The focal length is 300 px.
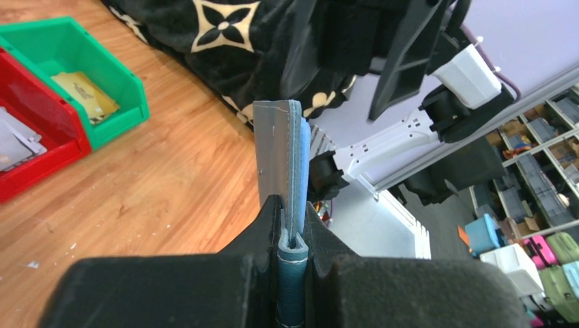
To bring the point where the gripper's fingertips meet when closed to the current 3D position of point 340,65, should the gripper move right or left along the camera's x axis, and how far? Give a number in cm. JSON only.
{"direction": "right", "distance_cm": 3.7}

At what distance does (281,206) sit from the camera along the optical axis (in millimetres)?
124

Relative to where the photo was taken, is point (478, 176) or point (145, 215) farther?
point (478, 176)

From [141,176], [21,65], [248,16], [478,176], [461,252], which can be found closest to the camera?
[21,65]

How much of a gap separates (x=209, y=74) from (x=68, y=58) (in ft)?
0.85

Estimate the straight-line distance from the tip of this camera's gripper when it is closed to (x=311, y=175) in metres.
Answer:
0.48

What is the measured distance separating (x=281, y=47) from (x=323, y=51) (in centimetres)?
42.4

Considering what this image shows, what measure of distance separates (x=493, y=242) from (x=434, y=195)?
2023mm

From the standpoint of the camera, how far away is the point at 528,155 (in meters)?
4.85

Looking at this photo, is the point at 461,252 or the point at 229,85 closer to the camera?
the point at 229,85

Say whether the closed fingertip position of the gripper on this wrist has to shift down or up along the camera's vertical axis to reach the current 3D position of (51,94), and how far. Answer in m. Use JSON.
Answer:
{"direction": "up", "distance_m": 0.111}

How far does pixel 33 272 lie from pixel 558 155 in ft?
19.84

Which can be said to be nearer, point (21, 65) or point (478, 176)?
point (21, 65)

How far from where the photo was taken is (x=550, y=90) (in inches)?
26.94

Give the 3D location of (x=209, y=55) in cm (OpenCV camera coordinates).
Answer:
(-18.1, -23.8, 62.3)

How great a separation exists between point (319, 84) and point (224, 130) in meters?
0.24

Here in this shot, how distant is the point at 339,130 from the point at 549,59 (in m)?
0.53

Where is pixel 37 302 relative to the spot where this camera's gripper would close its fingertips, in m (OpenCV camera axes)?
(-0.287, 0.133, 0.177)

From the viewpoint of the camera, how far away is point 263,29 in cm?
60.2

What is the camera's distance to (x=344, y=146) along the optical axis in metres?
0.96

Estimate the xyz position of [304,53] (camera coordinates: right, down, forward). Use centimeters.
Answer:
(0.6, -7.1, 18.4)

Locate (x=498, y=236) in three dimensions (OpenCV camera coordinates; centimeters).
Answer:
(268.6, 91.6, 383.6)

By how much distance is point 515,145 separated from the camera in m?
5.26

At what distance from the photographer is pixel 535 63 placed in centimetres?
67.1

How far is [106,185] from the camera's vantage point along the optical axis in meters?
0.44

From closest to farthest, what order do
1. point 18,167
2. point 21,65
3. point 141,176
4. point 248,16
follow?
1. point 18,167
2. point 21,65
3. point 141,176
4. point 248,16

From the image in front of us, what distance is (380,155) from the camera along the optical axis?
0.56 m
